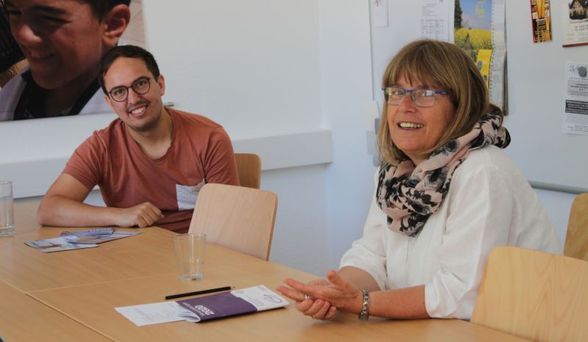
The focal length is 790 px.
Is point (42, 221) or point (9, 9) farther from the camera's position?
point (9, 9)

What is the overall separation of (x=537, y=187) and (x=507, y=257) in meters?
1.77

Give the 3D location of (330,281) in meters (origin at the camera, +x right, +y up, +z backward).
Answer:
(0.08, -0.23, -1.64)

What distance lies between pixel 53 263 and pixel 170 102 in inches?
88.5

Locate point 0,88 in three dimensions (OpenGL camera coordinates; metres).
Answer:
(-1.54, 0.43, -4.14)

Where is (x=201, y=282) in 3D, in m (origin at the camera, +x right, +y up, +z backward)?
(-0.24, -0.29, -2.04)

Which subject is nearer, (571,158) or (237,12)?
(571,158)

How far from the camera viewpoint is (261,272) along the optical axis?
2125 millimetres

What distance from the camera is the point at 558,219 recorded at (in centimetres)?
318

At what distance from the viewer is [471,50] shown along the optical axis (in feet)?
11.5

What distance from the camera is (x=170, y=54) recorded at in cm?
454

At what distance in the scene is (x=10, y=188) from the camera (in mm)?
2891

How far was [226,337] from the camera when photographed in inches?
62.1

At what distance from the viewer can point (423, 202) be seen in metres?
1.91

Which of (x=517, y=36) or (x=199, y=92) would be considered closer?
(x=517, y=36)

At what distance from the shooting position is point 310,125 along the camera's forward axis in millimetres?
4996

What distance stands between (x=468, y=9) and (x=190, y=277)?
2.07 metres

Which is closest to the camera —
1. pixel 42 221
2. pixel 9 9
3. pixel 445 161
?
pixel 445 161

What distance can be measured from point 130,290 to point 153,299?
0.13m

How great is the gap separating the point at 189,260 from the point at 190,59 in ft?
8.87

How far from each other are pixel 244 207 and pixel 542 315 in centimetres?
131

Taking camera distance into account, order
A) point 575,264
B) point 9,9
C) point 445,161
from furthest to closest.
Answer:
point 9,9 > point 445,161 > point 575,264

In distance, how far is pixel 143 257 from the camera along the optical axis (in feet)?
7.90
